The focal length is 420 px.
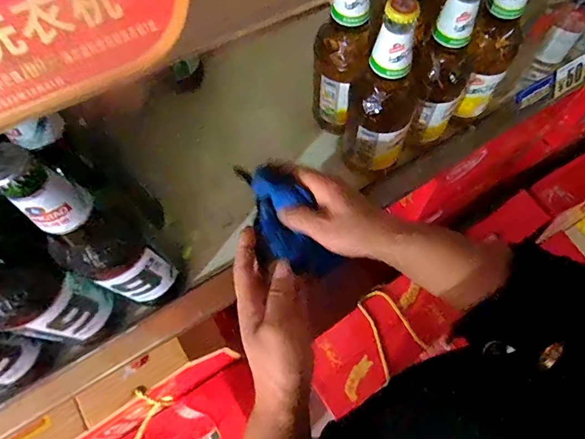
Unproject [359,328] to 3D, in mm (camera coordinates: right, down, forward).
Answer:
(117, 187, 723)

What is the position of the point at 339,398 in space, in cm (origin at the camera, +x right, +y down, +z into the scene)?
(7.9, 28.8, 69.2)

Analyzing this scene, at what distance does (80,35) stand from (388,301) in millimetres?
663

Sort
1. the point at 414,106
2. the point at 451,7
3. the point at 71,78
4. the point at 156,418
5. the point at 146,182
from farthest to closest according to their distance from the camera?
1. the point at 156,418
2. the point at 146,182
3. the point at 414,106
4. the point at 451,7
5. the point at 71,78

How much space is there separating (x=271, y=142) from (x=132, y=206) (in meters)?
0.189

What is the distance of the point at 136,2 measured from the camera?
15.3 cm

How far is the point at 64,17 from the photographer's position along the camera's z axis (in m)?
0.146

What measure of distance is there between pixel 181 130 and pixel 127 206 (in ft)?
0.362

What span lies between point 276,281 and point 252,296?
0.024m

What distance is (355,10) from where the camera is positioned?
1.234ft

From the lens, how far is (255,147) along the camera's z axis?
1.840 ft

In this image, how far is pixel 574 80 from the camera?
1.857 feet

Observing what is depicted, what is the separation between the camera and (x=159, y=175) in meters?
0.518

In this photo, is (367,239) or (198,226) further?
(198,226)

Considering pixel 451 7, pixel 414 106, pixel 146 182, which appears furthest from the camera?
pixel 146 182

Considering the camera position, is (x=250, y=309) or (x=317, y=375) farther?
(x=317, y=375)

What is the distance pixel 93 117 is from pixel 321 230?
28.3 cm

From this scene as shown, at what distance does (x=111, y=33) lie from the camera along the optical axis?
0.507 ft

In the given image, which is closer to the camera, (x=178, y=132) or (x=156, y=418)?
(x=178, y=132)

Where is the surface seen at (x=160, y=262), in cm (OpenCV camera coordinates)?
(-12.0, 3.9, 40.5)

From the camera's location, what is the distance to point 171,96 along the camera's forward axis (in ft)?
1.671

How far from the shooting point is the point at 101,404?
1.835 ft

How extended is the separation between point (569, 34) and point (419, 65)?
11.19 inches
